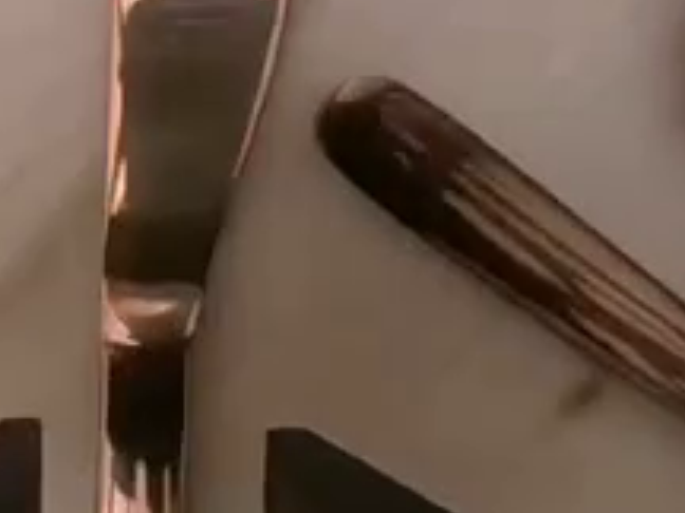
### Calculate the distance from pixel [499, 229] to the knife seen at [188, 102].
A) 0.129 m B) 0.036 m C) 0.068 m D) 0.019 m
B)

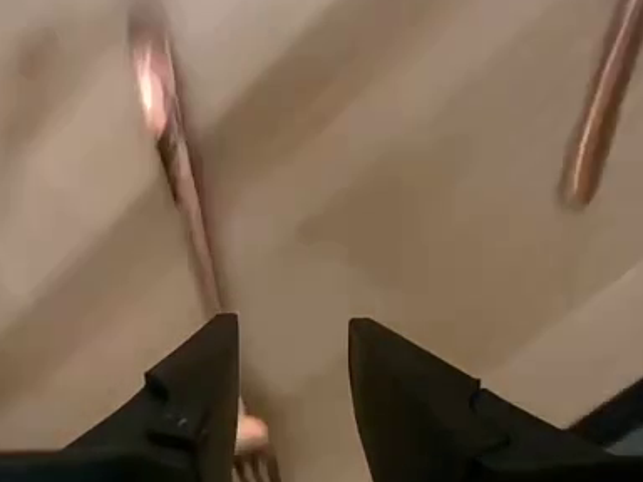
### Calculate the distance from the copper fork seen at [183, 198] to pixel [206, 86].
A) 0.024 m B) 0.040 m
B)

